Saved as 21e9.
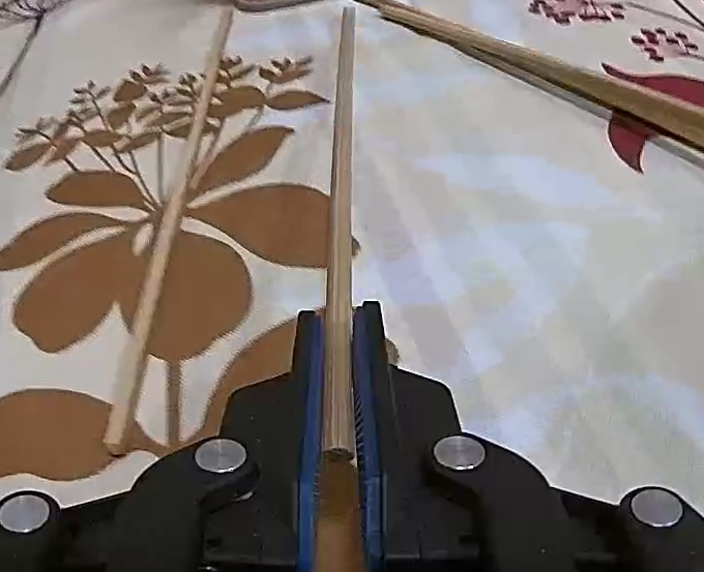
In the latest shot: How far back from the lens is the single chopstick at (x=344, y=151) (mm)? 209
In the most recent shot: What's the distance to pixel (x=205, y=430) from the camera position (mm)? 161
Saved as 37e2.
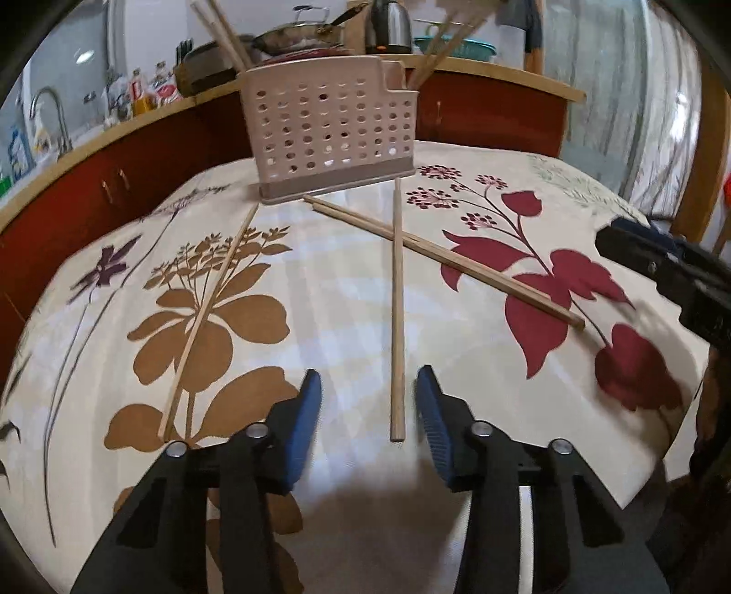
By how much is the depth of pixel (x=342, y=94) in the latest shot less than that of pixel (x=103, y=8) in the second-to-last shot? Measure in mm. 120
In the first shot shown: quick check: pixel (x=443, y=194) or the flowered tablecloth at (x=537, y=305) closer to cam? flowered tablecloth at (x=537, y=305)
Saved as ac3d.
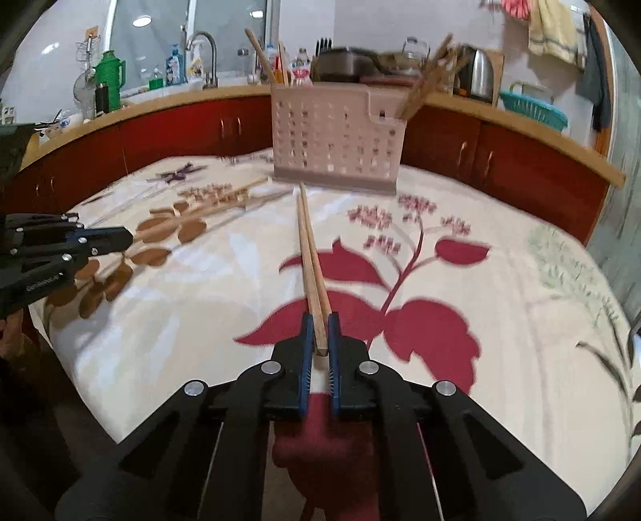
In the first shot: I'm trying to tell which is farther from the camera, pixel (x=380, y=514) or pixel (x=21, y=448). pixel (x=21, y=448)
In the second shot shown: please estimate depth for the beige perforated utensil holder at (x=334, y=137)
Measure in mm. 243
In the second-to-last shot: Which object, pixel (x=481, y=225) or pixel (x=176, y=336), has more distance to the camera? pixel (x=481, y=225)
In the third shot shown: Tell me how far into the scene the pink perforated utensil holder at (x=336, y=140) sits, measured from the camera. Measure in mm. 297
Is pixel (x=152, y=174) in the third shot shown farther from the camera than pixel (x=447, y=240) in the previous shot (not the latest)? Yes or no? yes
